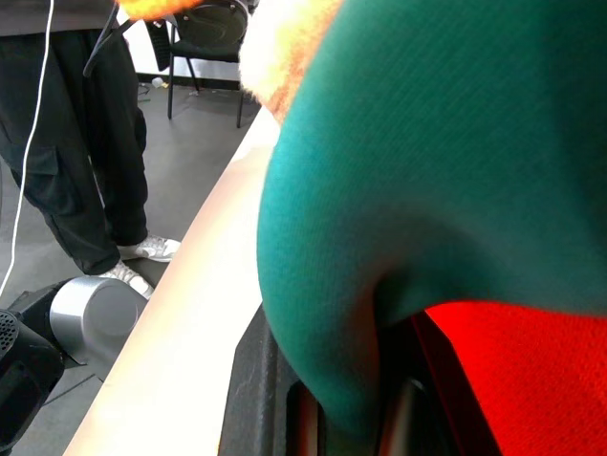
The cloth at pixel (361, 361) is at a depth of 6.2cm.
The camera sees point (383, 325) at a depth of 6.8cm.
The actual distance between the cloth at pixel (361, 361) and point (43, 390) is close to 32.4cm.
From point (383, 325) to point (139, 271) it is 133.1cm.
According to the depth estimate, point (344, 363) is 6.0cm from the camera.
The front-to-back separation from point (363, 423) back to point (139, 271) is 119.8cm.
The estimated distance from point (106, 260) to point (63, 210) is 21.7cm.
